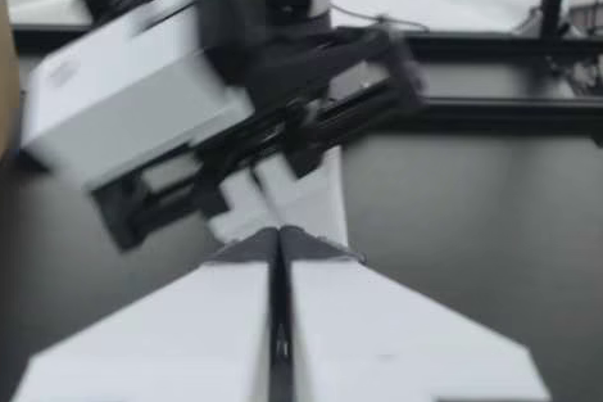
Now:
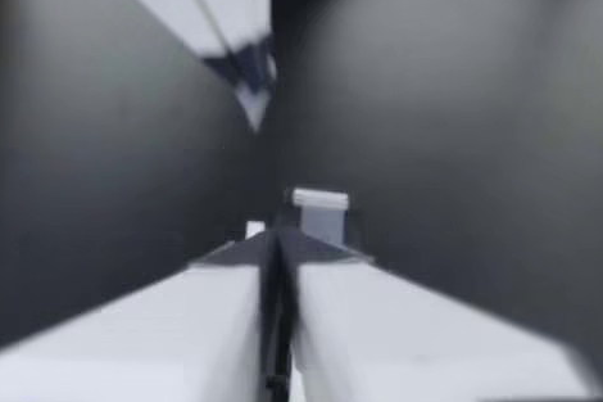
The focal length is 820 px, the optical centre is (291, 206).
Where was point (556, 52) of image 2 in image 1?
[520, 204]
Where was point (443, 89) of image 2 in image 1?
[421, 244]
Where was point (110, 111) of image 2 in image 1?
[125, 286]
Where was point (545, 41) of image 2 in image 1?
[510, 195]
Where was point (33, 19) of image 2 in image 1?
[54, 211]
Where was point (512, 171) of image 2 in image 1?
[488, 313]
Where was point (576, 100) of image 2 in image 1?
[542, 246]
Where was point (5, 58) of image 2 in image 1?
[30, 246]
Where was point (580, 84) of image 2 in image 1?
[544, 231]
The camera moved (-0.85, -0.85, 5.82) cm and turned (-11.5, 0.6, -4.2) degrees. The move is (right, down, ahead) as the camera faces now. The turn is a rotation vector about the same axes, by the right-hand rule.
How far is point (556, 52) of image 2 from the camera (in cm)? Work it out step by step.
In image 1: (520, 204)
Lens distortion: small
Without the rotation = (520, 204) rotated by (11.5, -0.6, 4.2) degrees = (521, 54)
Parallax in x = 521 - 556 = -35 px
Pixels from centre = 521 - 291 = 230 px
Depth = (focal length * move right - pixels from centre * move ahead) / parallax = (820 * (-0.85) - 230 * 5.82) / (-35) = (-697 - 1338.6) / (-35) = -2035.6 / (-35) = 58.2 cm
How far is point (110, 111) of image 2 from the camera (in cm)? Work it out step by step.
In image 1: (125, 286)
Lens distortion: small
Without the rotation = (125, 286) rotated by (11.5, -0.6, 4.2) degrees = (116, 108)
Parallax in x = 116 - 110 = 6 px, too small to triangulate
Estimated depth ~ 49.9 cm
